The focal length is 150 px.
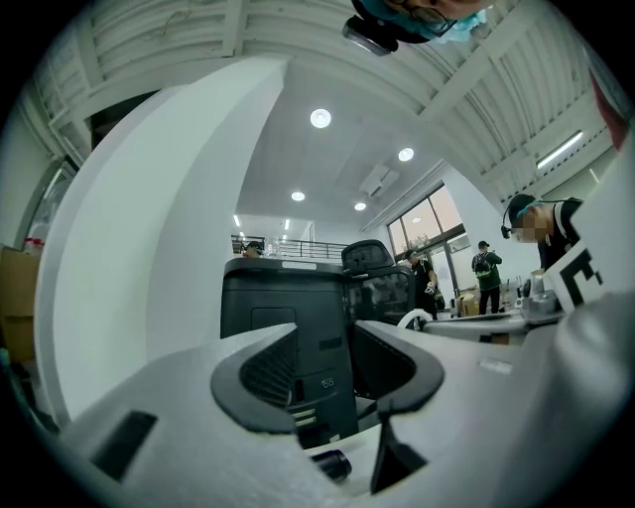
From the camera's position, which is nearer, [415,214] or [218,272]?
[218,272]

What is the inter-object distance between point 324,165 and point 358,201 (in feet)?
7.37

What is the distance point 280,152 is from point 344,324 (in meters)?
5.03

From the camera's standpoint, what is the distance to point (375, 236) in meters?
7.17

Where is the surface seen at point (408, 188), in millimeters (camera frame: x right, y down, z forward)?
(3341, -2470, 5003)

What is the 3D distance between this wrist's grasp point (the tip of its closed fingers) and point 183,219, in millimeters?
200

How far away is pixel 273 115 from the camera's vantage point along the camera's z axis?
120.46 inches

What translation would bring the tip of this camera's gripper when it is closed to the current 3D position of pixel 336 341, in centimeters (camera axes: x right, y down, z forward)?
(5.8, 31.2, 45.0)

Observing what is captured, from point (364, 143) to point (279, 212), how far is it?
4248mm

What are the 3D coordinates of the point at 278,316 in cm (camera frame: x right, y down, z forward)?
(-14.7, 22.1, 49.0)

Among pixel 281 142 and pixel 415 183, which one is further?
pixel 415 183

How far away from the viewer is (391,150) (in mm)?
3895

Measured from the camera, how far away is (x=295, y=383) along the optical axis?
42.3 centimetres

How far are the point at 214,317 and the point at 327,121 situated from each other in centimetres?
434.6

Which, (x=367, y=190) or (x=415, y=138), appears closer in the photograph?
(x=415, y=138)

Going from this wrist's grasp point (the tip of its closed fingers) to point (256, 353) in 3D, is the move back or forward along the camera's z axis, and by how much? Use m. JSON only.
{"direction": "back", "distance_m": 0.052}

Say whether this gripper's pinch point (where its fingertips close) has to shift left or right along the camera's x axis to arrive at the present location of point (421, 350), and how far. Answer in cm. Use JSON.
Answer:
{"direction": "right", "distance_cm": 3.4}

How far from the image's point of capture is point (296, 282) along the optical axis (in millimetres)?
561

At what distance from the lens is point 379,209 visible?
648.2 cm

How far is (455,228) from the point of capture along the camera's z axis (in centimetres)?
390.6

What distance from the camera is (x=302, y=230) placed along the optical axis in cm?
665.0

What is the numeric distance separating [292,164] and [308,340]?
204.19 inches

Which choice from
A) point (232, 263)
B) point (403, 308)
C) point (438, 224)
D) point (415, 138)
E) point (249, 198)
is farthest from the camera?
point (249, 198)

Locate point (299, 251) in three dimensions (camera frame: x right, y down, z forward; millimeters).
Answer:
(-867, -46, 6030)

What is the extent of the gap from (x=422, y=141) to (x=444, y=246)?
3513 mm

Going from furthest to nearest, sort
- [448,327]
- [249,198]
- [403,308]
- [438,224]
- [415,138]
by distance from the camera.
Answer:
[249,198] > [438,224] > [415,138] > [403,308] > [448,327]

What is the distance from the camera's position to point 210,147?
0.17 metres
